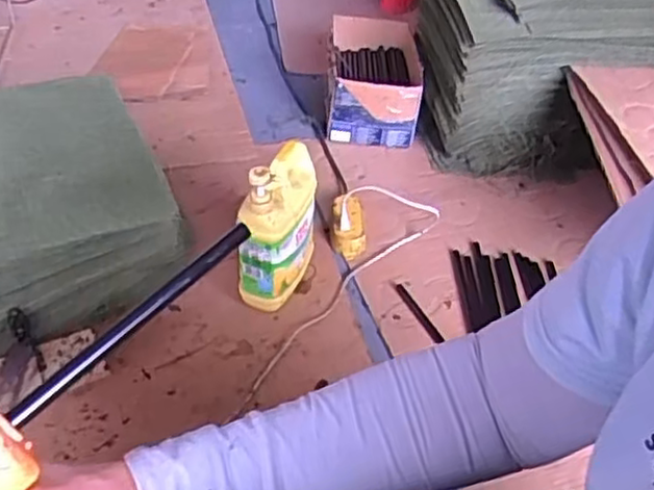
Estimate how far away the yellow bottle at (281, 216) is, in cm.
101.7
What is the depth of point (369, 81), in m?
1.409
